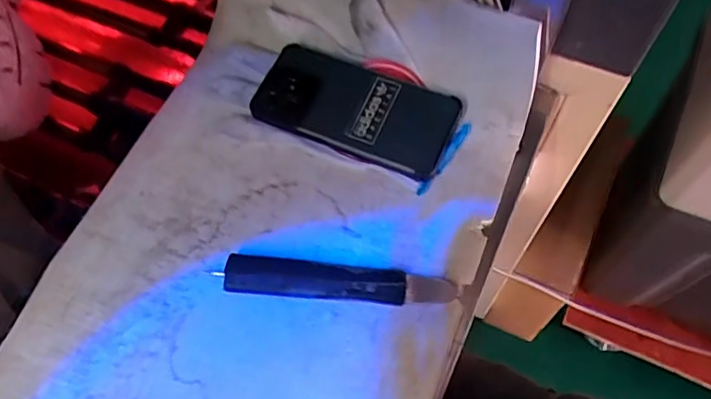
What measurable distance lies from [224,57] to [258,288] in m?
0.217

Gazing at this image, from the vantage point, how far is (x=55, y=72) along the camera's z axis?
560 mm

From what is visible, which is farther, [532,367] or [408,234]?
[532,367]

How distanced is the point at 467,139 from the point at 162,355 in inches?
11.27

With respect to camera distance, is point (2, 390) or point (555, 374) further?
point (555, 374)

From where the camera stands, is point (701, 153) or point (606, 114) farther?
point (701, 153)

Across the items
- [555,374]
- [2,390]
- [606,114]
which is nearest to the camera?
[2,390]

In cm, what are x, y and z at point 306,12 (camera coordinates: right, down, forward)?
(-4.3, -16.4, 50.4)

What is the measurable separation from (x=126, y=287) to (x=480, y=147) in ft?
0.975

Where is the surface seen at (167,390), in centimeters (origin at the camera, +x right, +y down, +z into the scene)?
(-12.7, 12.9, 39.0)

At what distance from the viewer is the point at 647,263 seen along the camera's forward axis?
88.2 centimetres

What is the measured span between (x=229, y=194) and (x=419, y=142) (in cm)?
15.8

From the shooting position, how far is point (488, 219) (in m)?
0.454

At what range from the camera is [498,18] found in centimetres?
42.8

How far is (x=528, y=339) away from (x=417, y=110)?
0.773 meters

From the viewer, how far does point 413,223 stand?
0.445m

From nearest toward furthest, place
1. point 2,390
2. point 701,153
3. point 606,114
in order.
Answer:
1. point 2,390
2. point 606,114
3. point 701,153

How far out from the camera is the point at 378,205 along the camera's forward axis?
45.1 cm

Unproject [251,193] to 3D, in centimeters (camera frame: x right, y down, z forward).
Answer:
(-8.3, -0.4, 45.8)

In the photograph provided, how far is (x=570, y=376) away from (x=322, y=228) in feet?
2.687

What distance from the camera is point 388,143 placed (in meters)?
0.458

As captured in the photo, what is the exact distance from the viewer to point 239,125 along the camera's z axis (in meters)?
0.481

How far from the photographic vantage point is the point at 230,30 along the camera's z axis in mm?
518
